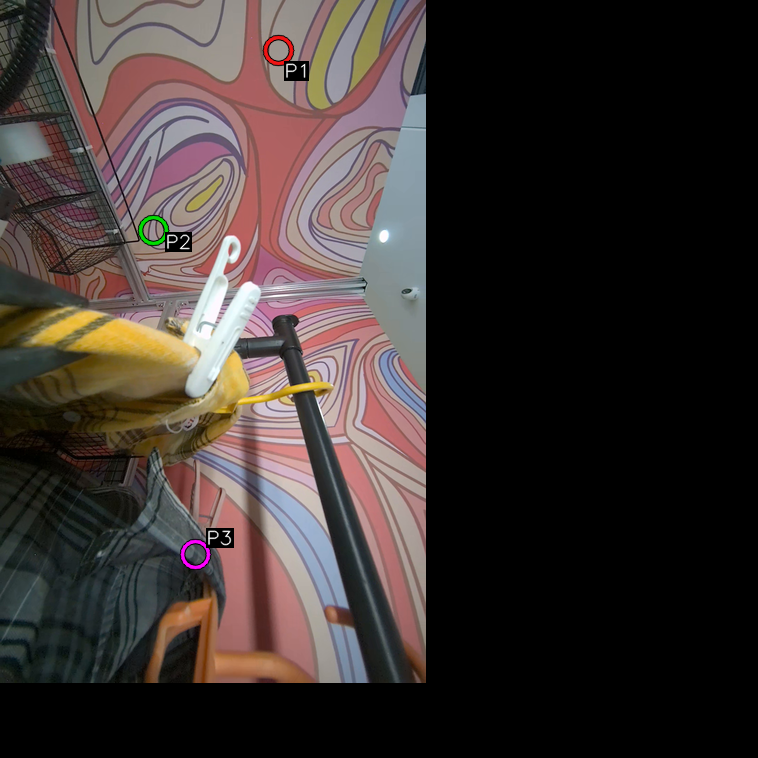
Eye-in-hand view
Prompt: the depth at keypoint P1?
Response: Approximately 383 millimeters.

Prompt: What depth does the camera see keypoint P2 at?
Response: Roughly 582 millimeters.

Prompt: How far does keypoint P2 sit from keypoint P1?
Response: About 371 millimeters.

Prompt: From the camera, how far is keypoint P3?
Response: 135 millimeters from the camera.

